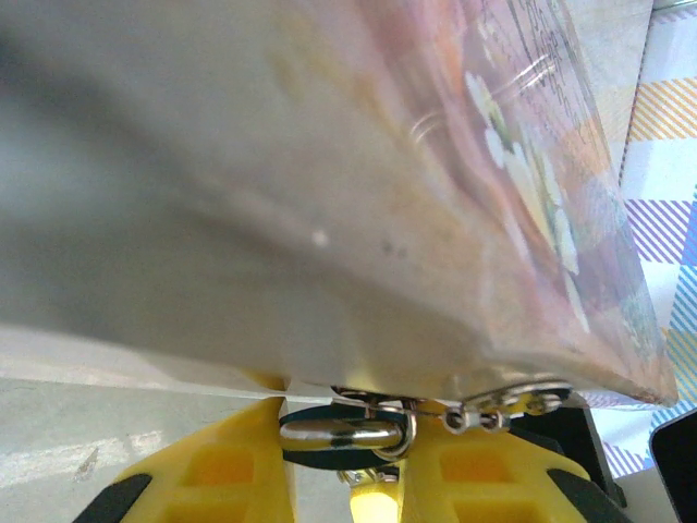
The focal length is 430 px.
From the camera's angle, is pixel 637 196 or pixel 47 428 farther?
pixel 637 196

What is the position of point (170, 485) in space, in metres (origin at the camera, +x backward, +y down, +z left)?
(-0.061, 0.032, 0.025)

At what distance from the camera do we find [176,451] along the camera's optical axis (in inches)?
2.74

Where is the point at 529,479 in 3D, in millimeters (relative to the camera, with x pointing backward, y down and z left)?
(-61, 31, -27)

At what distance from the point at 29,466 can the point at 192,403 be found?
56mm

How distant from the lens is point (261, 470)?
0.066m

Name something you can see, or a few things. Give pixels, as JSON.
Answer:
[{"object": "pink illustrated tin box", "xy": [328, 218]}]

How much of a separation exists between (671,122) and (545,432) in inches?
25.06

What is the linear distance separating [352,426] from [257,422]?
1.8cm

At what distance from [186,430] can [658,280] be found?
25.56 inches

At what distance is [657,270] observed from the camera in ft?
1.929

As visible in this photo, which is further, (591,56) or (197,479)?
(591,56)

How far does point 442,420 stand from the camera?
8.1cm

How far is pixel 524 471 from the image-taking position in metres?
0.064

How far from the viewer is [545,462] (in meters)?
0.065

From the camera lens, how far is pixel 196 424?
0.586 feet

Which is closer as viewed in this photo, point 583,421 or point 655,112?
point 583,421

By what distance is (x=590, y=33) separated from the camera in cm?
42.6
